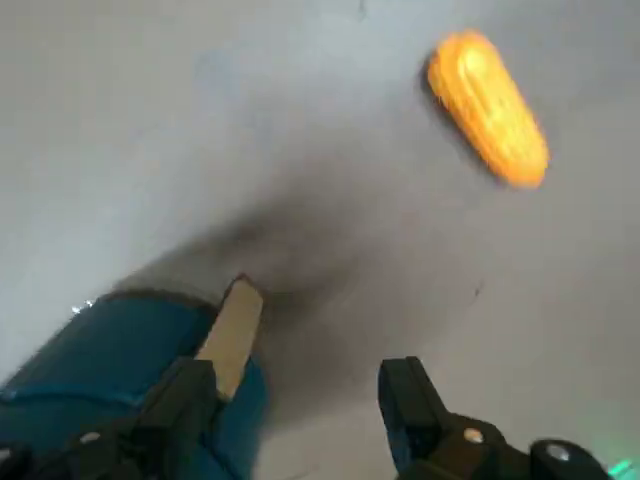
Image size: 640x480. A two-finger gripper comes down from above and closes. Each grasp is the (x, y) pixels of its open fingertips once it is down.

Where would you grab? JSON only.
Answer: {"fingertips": [[452, 144], [523, 87]]}

